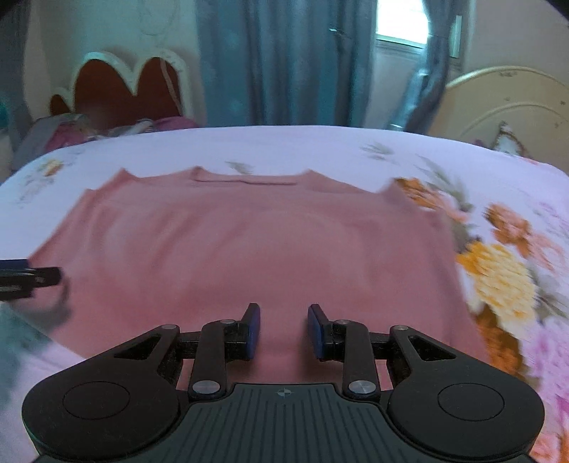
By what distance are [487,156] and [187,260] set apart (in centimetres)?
59.4

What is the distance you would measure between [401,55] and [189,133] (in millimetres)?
1111

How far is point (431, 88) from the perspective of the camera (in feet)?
2.980

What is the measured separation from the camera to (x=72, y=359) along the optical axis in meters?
0.166

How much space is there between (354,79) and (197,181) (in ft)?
3.290

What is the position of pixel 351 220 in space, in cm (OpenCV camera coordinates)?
(7.5, -2.8, 28.3)

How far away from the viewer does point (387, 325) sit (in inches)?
7.49

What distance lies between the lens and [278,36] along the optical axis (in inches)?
36.92

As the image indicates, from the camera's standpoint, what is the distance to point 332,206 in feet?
0.986

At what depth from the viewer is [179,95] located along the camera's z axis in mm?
1231

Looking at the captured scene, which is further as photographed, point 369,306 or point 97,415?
point 369,306

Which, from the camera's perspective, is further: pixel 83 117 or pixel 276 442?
pixel 83 117

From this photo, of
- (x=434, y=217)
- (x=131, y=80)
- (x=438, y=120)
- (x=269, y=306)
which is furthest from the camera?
(x=131, y=80)

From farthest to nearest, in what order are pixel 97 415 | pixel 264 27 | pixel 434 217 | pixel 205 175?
1. pixel 264 27
2. pixel 205 175
3. pixel 434 217
4. pixel 97 415

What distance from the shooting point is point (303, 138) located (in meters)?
0.446

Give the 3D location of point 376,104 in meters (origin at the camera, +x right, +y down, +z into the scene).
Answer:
(0.461, -0.692, 1.111)

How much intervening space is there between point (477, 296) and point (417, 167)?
0.783ft

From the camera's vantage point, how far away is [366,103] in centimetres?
104.4

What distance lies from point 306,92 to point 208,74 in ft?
1.655

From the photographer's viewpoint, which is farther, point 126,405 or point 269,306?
point 269,306

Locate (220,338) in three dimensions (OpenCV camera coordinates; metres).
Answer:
(-0.020, 0.031, 0.084)

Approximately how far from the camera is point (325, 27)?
86.7 centimetres

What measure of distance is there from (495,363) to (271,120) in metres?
1.326
